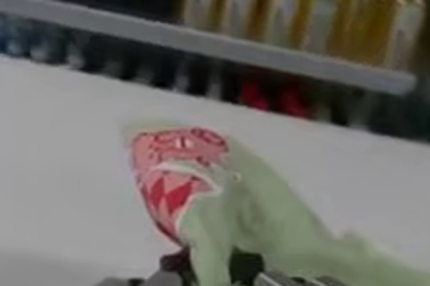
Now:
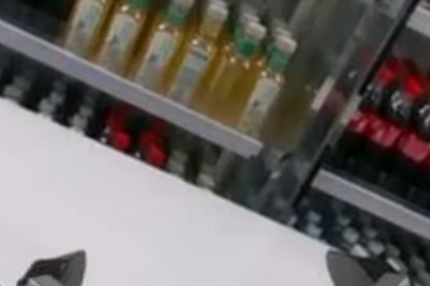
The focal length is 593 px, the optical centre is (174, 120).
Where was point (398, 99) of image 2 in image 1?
out of view
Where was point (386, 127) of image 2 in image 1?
out of view
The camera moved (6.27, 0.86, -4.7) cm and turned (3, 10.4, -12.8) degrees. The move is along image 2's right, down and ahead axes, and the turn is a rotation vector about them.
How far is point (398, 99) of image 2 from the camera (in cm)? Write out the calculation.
In image 1: out of view, so can't triangulate
Estimated depth ≈ 114.4 cm
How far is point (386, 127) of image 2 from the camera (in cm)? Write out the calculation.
In image 1: out of view, so can't triangulate
Estimated depth ≈ 115.0 cm
